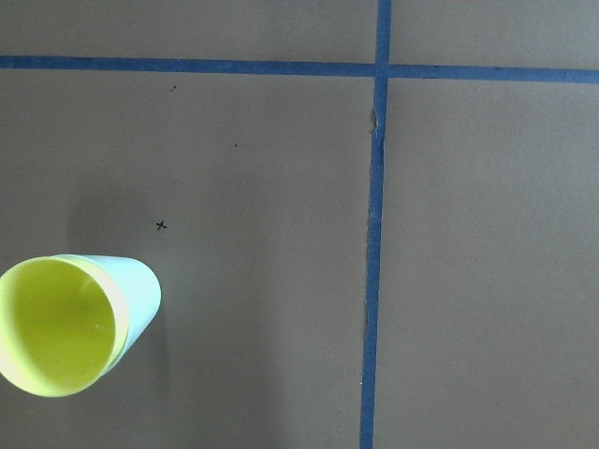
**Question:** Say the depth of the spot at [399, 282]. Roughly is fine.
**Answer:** The estimated depth of the spot at [399, 282] from the camera is 334 millimeters.

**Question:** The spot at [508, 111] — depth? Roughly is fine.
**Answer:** The spot at [508, 111] appears at a camera distance of 329 millimeters.

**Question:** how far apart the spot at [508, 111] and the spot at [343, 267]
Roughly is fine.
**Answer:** From the spot at [508, 111] to the spot at [343, 267] it is 173 millimeters.

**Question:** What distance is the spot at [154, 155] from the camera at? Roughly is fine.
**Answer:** The spot at [154, 155] sits 335 millimeters from the camera.

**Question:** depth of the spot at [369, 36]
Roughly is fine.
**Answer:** The distance between the lens and the spot at [369, 36] is 329 millimeters.

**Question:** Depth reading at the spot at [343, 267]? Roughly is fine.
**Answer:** The depth of the spot at [343, 267] is 334 millimeters.

